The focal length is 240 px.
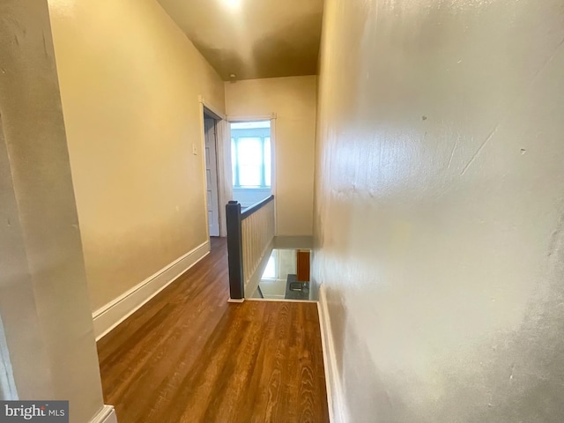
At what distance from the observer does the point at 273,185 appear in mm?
4289

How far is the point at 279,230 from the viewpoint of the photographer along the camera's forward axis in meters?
4.41

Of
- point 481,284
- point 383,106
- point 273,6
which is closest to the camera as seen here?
point 481,284

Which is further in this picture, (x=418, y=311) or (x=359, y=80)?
(x=359, y=80)

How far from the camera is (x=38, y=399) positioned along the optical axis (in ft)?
2.38

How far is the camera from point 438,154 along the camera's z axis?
32 cm

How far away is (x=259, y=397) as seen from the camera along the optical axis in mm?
1201

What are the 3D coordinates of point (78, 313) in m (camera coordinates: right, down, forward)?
(-0.72, 0.36, 0.85)

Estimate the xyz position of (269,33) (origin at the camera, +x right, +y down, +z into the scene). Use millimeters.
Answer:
(-147, -2059, 2779)

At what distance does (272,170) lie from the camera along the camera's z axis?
4.23m

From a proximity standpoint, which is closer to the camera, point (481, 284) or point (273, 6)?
point (481, 284)

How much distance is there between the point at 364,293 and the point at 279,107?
3945mm

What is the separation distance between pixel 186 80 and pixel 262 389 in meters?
3.11

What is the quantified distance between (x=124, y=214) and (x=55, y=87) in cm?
131

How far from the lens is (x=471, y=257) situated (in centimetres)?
26

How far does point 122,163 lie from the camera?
6.15 ft

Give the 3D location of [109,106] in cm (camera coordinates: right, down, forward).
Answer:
(-125, -76, 175)

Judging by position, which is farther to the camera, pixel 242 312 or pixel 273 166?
pixel 273 166

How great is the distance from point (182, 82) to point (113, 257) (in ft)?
6.79

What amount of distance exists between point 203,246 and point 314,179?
2.00m

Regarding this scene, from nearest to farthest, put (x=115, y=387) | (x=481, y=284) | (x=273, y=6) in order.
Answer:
(x=481, y=284), (x=115, y=387), (x=273, y=6)

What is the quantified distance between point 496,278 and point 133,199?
2.29 meters

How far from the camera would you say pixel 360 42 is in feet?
2.38
